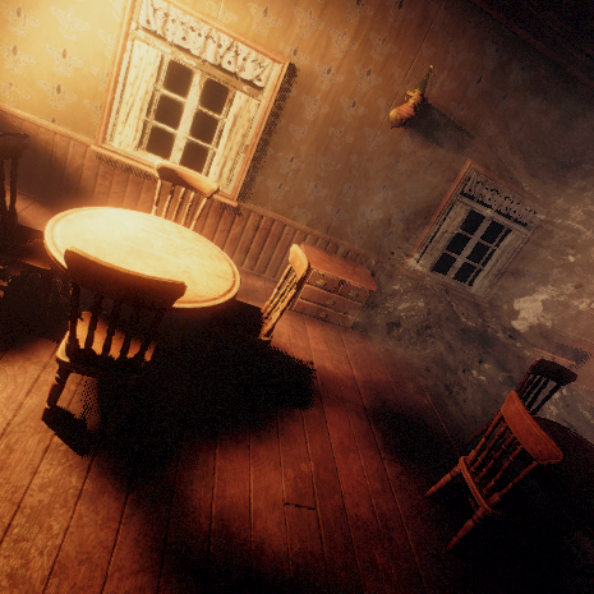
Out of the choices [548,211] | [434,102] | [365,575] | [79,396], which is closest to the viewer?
[365,575]

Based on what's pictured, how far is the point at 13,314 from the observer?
3215mm

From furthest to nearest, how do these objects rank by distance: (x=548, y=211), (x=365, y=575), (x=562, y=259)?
(x=562, y=259)
(x=548, y=211)
(x=365, y=575)

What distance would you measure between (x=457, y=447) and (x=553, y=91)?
4272 millimetres

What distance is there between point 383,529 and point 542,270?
4.85 metres

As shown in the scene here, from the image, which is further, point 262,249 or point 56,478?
point 262,249

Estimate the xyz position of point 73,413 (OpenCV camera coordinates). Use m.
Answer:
(-1.43, 0.76, 2.72)

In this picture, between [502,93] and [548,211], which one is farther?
[548,211]

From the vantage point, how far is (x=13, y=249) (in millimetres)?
3030

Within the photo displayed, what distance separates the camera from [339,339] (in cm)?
501

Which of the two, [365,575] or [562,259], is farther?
[562,259]

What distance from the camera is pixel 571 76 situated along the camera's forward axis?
463cm

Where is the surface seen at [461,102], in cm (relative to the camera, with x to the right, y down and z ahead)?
(193, -225, 469)

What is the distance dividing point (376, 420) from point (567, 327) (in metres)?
4.73

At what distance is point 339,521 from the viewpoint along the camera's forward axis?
2818 mm

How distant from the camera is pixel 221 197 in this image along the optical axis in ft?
16.0

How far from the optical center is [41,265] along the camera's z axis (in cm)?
301

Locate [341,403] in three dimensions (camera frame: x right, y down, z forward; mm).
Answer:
(453, 1044, 3962)

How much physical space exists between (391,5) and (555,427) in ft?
14.5

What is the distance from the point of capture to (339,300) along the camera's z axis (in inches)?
201

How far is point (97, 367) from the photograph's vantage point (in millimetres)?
2440

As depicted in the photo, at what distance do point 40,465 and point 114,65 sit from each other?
3.68 metres

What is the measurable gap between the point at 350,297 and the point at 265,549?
3164 mm
